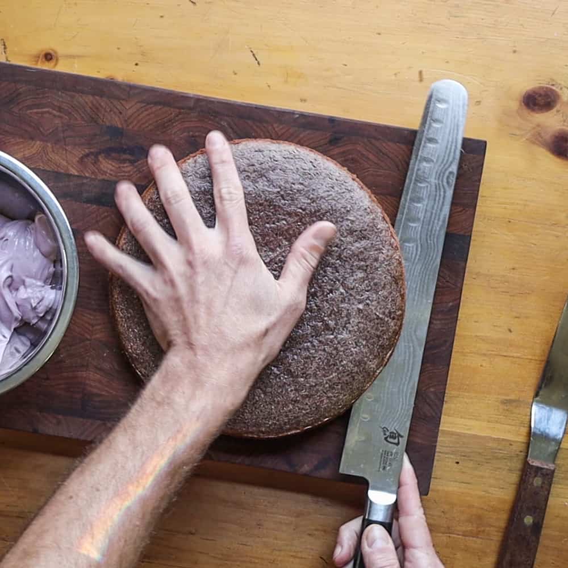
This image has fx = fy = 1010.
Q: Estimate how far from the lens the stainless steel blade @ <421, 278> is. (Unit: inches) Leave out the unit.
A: 30.5
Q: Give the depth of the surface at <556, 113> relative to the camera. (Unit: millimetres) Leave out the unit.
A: 823
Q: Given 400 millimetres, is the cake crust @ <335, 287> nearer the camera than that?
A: No
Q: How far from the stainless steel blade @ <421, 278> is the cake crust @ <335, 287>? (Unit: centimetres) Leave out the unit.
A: 7.5
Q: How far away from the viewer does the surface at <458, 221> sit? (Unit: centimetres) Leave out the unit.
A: 79.5
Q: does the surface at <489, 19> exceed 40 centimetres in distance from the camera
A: Yes
